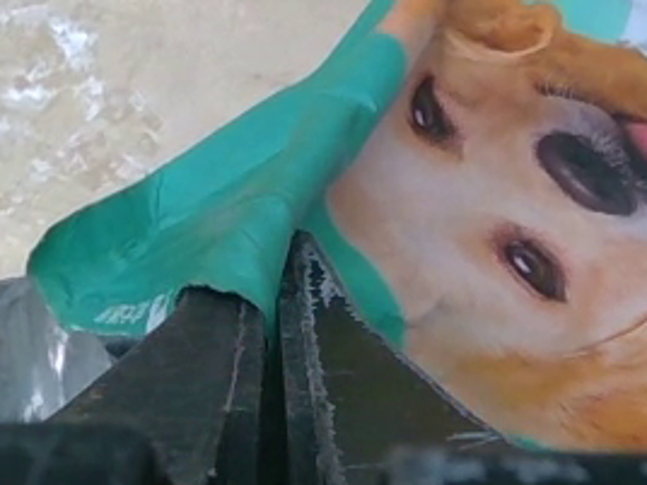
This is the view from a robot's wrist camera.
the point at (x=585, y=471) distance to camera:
0.035 m
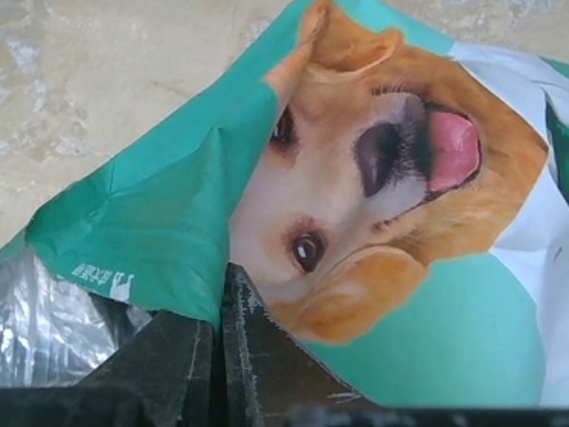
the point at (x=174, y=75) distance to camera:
0.433 m
